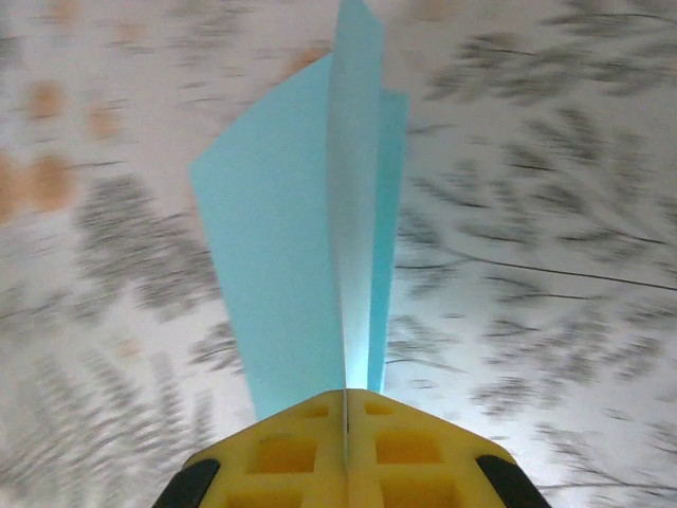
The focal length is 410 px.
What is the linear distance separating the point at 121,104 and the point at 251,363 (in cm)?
12.9

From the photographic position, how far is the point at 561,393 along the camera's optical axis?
13.5 cm

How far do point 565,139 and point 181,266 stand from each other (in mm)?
155

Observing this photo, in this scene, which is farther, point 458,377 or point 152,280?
point 152,280

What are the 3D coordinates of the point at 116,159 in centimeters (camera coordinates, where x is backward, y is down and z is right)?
(-18.7, -4.3, -10.2)

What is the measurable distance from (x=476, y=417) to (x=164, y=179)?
0.516ft

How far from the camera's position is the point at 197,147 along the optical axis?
17.3 cm

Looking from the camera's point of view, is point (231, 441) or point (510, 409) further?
point (510, 409)

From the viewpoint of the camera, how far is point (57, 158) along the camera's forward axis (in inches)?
7.79

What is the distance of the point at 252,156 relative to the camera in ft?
0.538

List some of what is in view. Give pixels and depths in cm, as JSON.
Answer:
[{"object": "folded light-blue paper plane", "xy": [307, 232], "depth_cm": 15.7}]

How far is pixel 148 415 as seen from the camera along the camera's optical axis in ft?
0.618

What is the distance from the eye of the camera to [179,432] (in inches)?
7.23

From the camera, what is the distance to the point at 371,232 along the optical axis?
0.145 metres

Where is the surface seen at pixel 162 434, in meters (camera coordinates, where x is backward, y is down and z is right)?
(-0.187, 0.082, -0.082)

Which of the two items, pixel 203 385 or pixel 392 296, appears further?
pixel 203 385

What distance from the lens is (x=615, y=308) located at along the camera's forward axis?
0.128 meters

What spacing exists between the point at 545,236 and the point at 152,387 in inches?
6.88
